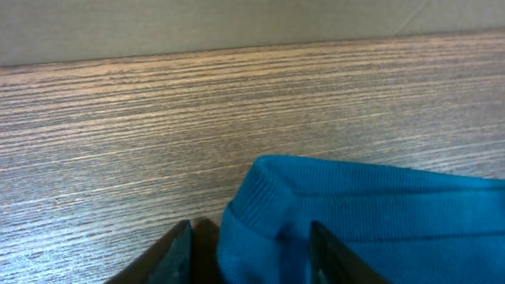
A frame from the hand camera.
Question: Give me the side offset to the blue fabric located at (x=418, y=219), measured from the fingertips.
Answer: 2.8 in to the right

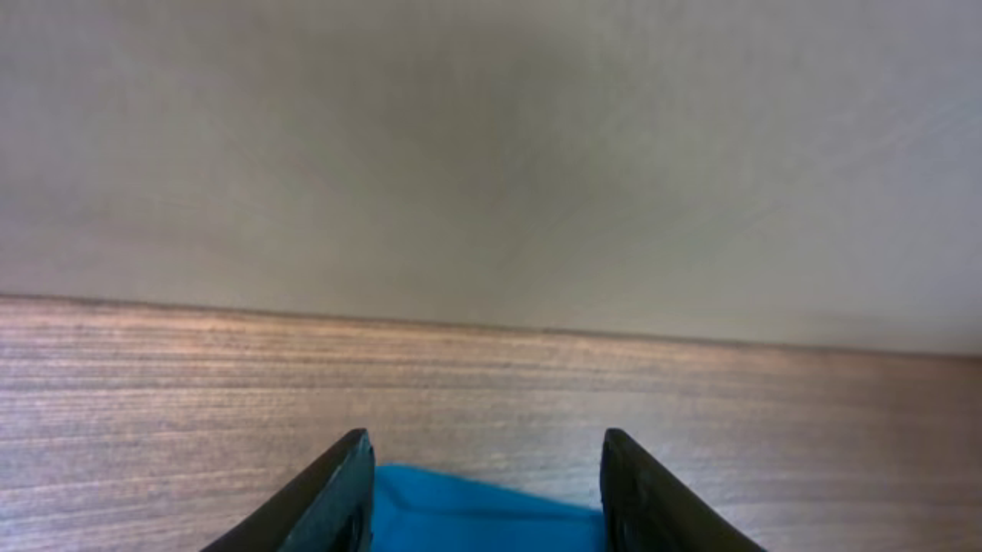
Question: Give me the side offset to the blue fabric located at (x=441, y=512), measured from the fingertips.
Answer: 0.8 in to the left

